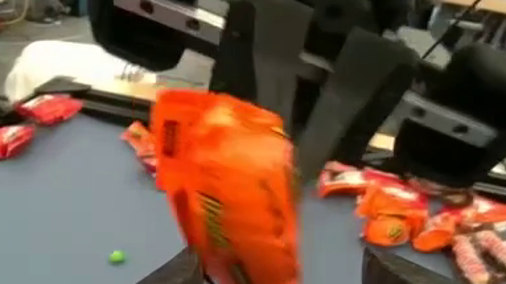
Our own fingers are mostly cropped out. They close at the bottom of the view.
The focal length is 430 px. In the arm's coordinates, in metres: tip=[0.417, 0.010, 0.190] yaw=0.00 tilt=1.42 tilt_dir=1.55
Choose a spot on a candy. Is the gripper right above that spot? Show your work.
Candy: at (227, 215)
Going straight down, the gripper lands at: (283, 274)
Gap right in the image: about -0.016 m
Gap up in the image: about -0.002 m
Image right, in the arm's axes = (cos(yaw), sin(yaw)) = (cos(0.00), sin(0.00)) = (1.000, 0.000)
Image up, in the arm's axes = (-sin(yaw), cos(yaw)) = (0.000, 1.000)
Move = gap right * image right + gap up * image up = -0.016 * (1.000, 0.000) + (-0.002) * (0.000, 1.000) = (-0.016, -0.002) m
New position = tip + move = (0.417, 0.010) + (-0.016, -0.002) = (0.401, 0.008) m
Length of the move = sqrt((-0.016)^2 + (-0.002)^2) = 0.016 m
Lined up (within 0.02 m)? 0.016 < 0.02, so yes
